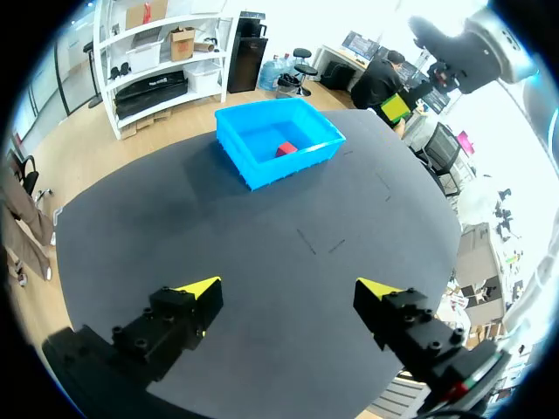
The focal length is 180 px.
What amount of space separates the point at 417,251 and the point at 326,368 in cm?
34.9

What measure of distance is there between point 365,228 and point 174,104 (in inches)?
68.69

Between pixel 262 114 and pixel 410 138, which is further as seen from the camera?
pixel 410 138

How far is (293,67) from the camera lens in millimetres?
1712

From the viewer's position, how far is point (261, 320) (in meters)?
0.226

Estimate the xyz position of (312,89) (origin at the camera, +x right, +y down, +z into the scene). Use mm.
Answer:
(341, -1737, 2133)

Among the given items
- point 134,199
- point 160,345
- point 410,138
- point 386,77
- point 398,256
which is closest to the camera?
point 160,345

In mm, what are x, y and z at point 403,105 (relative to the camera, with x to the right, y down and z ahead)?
(127, -118, 145)

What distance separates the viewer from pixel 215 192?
298 millimetres

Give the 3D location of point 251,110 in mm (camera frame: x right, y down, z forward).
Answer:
(-75, -217, 338)

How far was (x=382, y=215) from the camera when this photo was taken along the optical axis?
38.7 centimetres

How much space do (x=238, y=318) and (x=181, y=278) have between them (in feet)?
0.323

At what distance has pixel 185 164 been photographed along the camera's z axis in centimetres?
30.6

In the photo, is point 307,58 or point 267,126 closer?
point 267,126

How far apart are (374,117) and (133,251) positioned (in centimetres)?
90.2

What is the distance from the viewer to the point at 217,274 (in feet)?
0.791

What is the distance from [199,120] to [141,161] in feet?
4.429

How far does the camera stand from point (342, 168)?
41.8cm

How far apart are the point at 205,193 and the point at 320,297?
0.842 ft

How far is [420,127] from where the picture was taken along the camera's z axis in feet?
6.281

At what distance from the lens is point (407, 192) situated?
18.51 inches

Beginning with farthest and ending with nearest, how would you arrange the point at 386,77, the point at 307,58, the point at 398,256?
1. the point at 307,58
2. the point at 386,77
3. the point at 398,256

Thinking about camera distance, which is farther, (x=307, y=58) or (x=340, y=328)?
(x=307, y=58)
